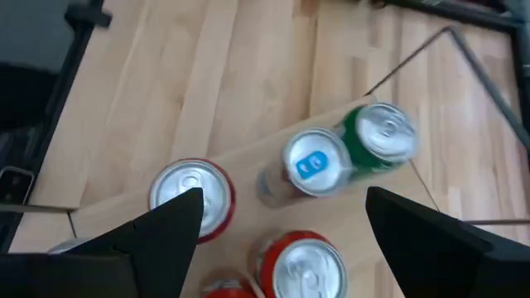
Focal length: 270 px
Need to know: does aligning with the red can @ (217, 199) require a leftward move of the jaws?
yes
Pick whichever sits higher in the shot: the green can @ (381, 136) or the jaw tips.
the green can @ (381, 136)
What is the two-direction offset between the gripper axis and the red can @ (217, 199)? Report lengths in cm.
4.3 left, 4.2 down
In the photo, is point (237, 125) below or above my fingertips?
above
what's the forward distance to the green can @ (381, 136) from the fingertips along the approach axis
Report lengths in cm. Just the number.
11.5
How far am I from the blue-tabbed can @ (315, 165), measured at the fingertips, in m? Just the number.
0.090
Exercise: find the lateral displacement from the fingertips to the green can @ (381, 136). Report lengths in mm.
86 right
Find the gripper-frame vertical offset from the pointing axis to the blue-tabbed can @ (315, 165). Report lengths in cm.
2.3 down
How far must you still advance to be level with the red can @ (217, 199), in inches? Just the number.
2.7
